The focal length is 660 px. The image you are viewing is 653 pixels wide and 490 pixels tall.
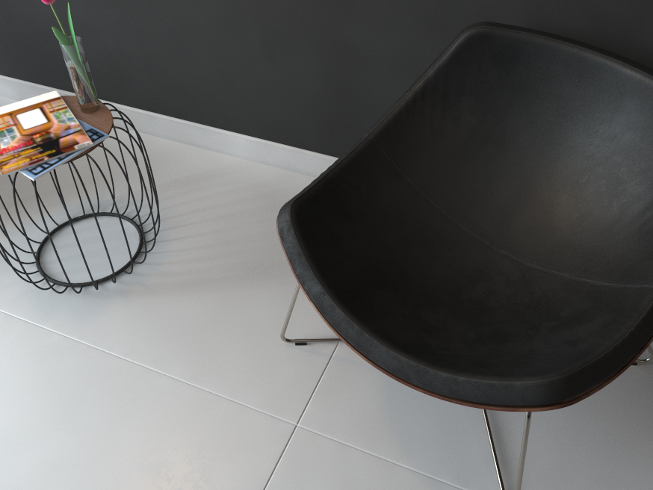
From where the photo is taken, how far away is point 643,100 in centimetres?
137

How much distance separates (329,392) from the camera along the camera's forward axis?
5.34ft

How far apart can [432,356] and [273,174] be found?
1138 millimetres

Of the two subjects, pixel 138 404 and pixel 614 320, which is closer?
pixel 614 320

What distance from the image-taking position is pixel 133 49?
7.12 feet

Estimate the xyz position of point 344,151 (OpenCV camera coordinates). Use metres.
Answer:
(0.06, -0.30, 2.10)

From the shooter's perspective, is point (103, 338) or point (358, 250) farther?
point (103, 338)

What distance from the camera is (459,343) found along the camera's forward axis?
133 centimetres

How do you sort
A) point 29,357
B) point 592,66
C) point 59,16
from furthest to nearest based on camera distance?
1. point 59,16
2. point 29,357
3. point 592,66

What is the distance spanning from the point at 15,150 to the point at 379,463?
113cm

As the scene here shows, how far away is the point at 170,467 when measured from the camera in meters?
1.50

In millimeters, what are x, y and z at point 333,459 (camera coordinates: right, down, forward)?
(16, 475, 1507)

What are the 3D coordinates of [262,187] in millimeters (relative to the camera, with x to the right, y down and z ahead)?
(-212, -193, 2184)

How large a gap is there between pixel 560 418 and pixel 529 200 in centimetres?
51

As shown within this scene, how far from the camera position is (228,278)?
1897 millimetres

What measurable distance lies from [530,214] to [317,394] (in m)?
0.67

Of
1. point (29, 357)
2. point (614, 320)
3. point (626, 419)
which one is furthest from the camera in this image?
point (29, 357)

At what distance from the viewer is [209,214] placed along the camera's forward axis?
2.09 metres

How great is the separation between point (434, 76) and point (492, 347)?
0.67 metres

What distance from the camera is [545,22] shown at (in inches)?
61.6

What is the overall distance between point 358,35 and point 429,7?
227mm

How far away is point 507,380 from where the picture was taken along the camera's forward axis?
113 centimetres
